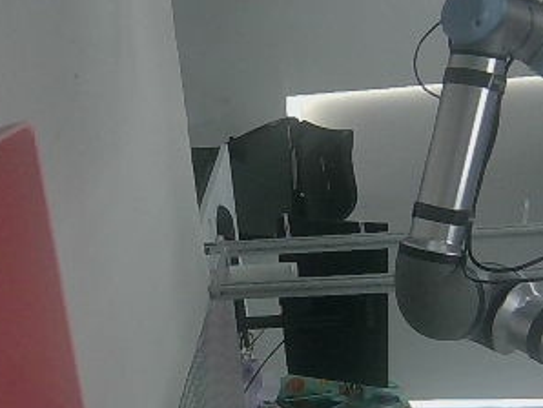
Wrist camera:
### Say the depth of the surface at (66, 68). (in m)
0.930 metres.

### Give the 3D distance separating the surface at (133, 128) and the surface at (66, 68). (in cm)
Just about 27.9 centimetres.

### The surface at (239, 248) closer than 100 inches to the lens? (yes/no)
Yes.

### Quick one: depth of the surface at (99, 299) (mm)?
Looks like 985 millimetres.

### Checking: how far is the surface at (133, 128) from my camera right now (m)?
Around 1.205 metres.

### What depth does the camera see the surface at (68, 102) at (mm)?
928 millimetres from the camera.

